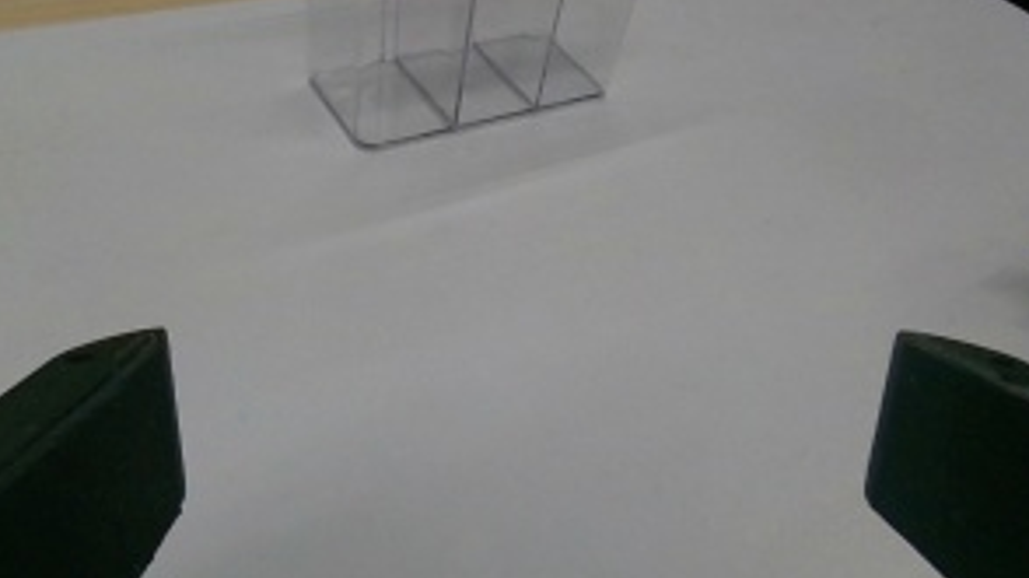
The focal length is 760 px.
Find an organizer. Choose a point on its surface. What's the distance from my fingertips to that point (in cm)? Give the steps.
Where the fingertips would meet: at (543, 367), depth ~ 11.2 cm
Organizer: at (467, 22), depth ~ 28.5 cm
Ahead = object depth - fingertip depth = 28.5 - 11.2 = 17.3 cm
Right of the fingertips ~ -1.3 cm
Down from the fingertips ~ -12.6 cm
Total distance = sqrt(ahead**2 + right**2 + down**2) = sqrt(17.3**2 + (-1.3)**2 + (-12.6)**2) = 21.4 cm
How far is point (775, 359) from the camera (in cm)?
26.7
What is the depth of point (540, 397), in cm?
24.2
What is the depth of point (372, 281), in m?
0.264
